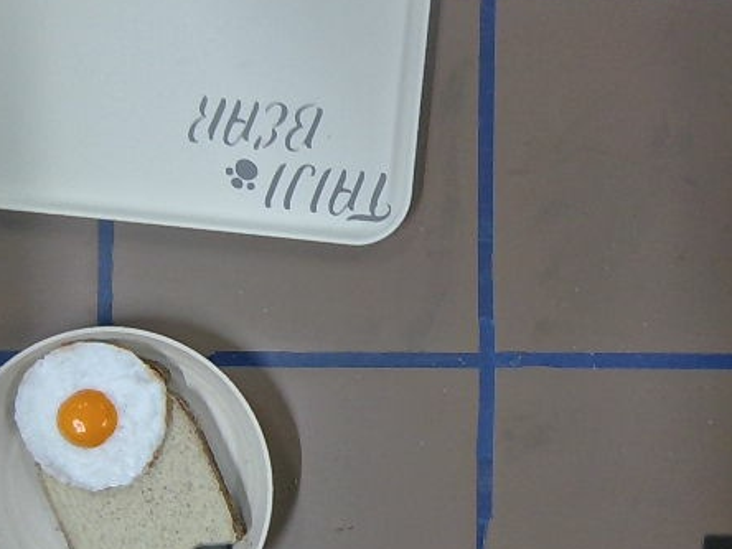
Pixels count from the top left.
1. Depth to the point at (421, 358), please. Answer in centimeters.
Around 48.5cm
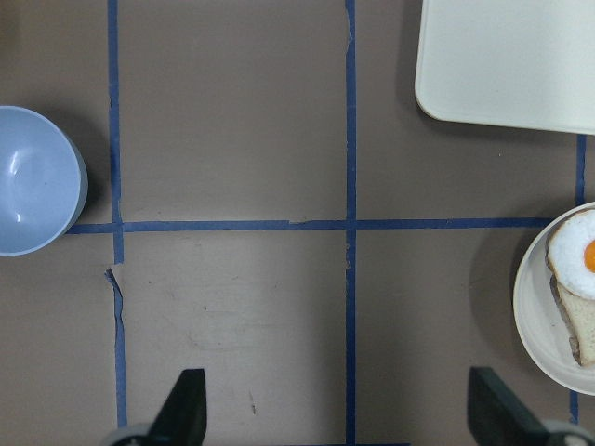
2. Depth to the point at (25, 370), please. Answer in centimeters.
Around 44.6cm
